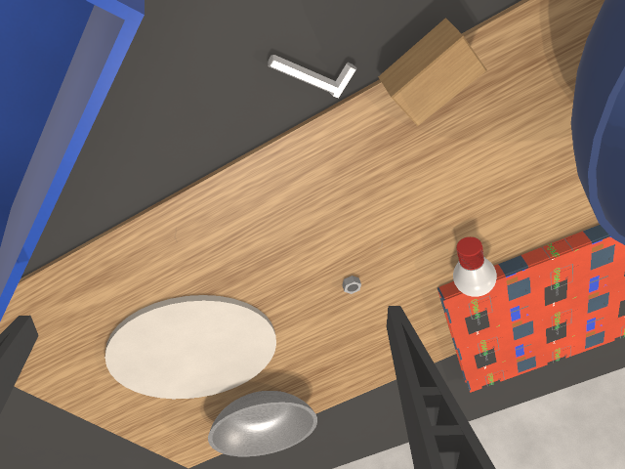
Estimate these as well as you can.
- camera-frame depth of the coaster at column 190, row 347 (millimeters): 322
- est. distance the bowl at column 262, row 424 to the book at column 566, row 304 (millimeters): 236
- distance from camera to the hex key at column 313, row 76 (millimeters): 217
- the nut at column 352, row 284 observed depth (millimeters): 320
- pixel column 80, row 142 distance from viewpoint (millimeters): 124
